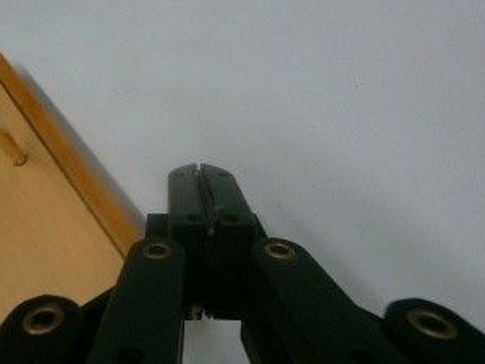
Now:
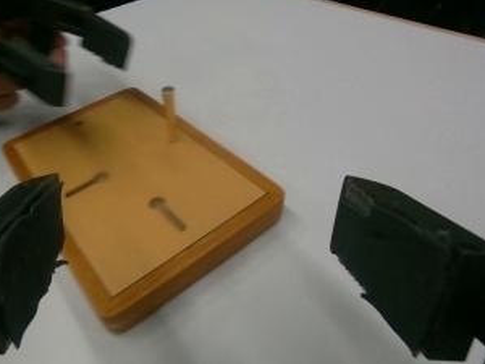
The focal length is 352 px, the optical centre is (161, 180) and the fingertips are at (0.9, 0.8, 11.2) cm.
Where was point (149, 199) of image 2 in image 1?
out of view
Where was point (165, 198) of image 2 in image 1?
out of view
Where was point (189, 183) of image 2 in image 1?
[22, 260]
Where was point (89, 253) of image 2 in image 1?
out of view
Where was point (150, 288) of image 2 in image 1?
out of view
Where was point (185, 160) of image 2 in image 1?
[28, 206]
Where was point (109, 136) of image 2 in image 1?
out of view
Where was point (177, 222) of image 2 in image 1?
out of view
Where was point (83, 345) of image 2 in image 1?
out of view
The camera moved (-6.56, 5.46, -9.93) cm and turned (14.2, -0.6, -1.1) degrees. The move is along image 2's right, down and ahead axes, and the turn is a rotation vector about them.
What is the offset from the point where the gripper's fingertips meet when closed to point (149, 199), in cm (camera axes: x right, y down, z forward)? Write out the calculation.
In image 1: out of view, so can't triangulate
Depth by eye ≈ 20.7 cm
Right of the camera = (x - centre x) · depth / focal length = (149 - 161) · 20.7 / 352 = -0.7 cm
Down from the camera = (y - centre y) · depth / focal length = (199 - 180) · 20.7 / 352 = 1.1 cm
Offset = (right, down, depth) - fingertips = (-0.7, 1.1, 20.7) - (0.9, 0.8, 11.2) = (-1.6, 0.3, 9.5) cm
Between the fingers? no
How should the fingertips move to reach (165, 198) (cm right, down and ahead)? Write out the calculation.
In image 1: out of view, so can't triangulate
Depth by eye ≈ 20.6 cm
Right of the camera = (x - centre x) · depth / focal length = (165 - 161) · 20.6 / 352 = 0.2 cm
Down from the camera = (y - centre y) · depth / focal length = (198 - 180) · 20.6 / 352 = 1.1 cm
Offset = (right, down, depth) - fingertips = (0.2, 1.1, 20.6) - (0.9, 0.8, 11.2) = (-0.7, 0.3, 9.4) cm
Between the fingers? no
